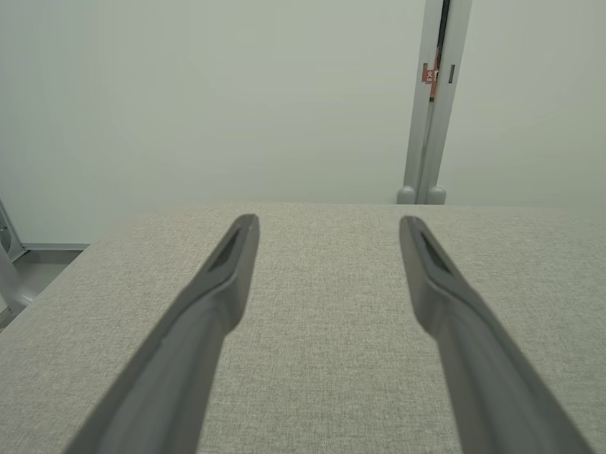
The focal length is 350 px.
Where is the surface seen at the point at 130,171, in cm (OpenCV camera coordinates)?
(-38.8, -12.7, 79.3)

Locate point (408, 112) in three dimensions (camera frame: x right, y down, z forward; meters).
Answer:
(0.216, -0.233, 0.694)

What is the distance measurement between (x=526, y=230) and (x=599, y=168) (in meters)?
0.544

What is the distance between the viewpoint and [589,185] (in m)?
0.754

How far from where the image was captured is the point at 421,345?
10.02 inches

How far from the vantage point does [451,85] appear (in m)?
0.660

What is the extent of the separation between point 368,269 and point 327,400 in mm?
133

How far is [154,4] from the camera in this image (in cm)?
61.4

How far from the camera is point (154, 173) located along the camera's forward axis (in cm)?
79.4

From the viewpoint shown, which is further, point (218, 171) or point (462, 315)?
point (218, 171)

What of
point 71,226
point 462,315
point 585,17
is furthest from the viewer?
point 71,226

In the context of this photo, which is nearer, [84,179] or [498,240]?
[498,240]

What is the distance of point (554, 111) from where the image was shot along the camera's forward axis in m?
0.672

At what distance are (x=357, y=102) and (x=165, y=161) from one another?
434 millimetres

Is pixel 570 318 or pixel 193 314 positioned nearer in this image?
pixel 193 314

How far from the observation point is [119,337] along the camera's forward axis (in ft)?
0.921

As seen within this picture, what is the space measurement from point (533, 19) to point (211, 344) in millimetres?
787

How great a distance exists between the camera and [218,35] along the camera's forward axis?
0.637m

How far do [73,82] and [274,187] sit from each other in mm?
459

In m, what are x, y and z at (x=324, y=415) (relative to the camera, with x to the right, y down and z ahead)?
(0.014, 0.115, 0.218)

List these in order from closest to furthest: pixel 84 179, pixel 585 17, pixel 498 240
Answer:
pixel 498 240 < pixel 585 17 < pixel 84 179

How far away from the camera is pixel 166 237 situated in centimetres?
40.3

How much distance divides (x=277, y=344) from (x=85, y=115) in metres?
0.717
